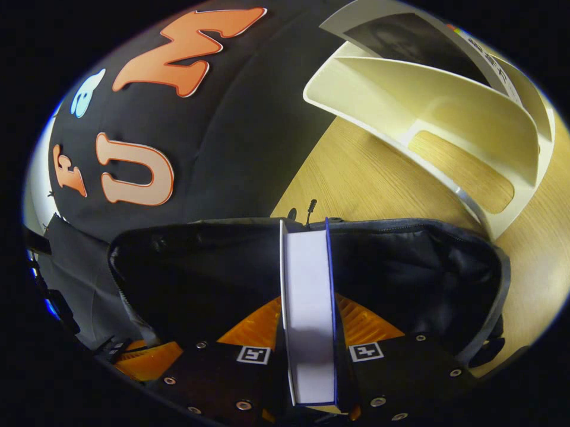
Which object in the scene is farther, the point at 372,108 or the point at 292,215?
the point at 292,215

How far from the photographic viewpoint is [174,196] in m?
0.569

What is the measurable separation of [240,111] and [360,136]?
0.995 ft

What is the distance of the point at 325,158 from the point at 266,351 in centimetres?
48.7

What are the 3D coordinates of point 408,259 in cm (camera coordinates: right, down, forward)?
(12.8, 5.5, 16.5)

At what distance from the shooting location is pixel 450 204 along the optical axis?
0.543ft

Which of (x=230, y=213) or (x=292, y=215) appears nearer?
(x=292, y=215)

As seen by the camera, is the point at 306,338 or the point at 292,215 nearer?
the point at 306,338

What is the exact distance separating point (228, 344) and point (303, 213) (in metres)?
0.451

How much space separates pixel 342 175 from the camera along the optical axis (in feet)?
1.283

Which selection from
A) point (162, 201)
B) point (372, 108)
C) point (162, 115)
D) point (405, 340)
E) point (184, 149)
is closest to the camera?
point (405, 340)

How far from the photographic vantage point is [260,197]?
0.672m

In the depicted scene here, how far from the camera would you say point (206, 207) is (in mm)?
643

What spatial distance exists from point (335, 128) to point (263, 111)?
0.202 metres

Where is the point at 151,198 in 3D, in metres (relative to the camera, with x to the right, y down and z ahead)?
(-0.471, -0.060, 0.549)

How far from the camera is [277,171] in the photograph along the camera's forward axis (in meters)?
0.598

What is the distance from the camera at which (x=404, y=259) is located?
0.558 feet

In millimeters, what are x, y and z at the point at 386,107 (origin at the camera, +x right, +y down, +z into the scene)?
(145, -182, 211)

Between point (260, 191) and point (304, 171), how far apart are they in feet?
0.578

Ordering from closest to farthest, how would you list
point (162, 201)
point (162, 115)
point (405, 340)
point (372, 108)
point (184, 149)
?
point (405, 340) < point (372, 108) < point (162, 115) < point (184, 149) < point (162, 201)

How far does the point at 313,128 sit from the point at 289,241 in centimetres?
48.0

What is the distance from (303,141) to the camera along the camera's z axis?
1.744 ft

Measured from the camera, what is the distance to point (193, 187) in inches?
22.17
